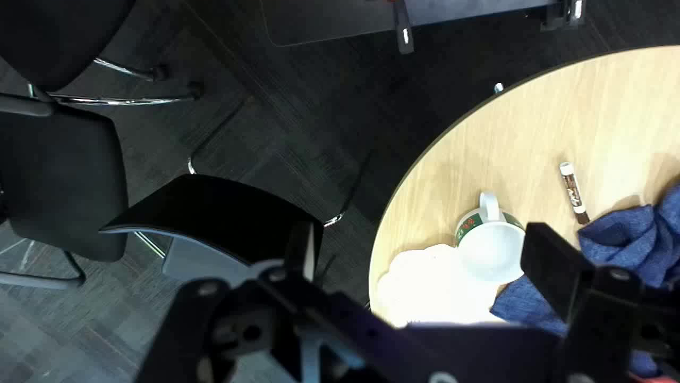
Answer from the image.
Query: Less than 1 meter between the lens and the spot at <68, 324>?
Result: nope
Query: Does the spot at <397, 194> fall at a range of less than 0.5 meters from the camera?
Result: nope
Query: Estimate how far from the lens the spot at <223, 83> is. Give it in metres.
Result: 1.43 meters
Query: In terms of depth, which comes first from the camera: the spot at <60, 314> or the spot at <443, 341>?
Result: the spot at <443, 341>
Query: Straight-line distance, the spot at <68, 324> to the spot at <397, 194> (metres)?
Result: 2.31 meters
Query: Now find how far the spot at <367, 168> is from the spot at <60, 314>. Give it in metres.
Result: 1.93 meters
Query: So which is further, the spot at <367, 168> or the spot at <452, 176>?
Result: the spot at <367, 168>
